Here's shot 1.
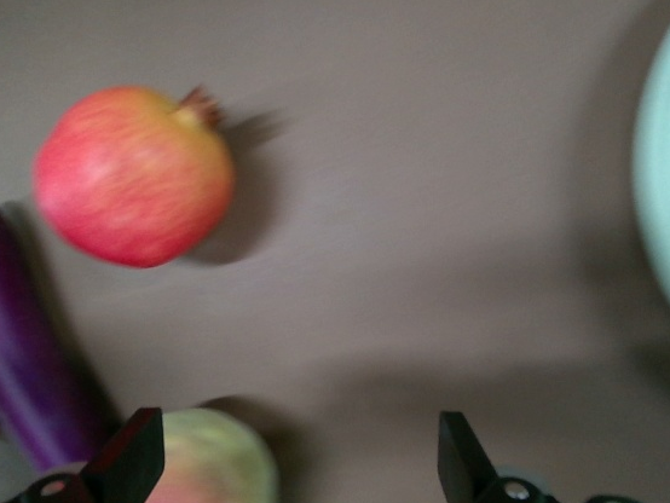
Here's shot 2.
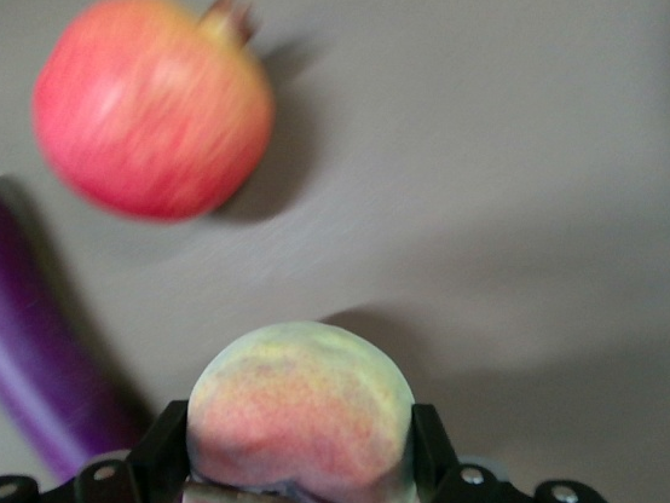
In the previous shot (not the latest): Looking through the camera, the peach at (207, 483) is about 19.4cm away.
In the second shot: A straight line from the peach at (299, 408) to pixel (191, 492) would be 3.9cm long.
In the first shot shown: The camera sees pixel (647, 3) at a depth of 19.9cm.
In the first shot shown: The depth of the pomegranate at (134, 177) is 17.6cm.
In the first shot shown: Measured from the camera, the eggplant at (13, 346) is 23.0cm away.
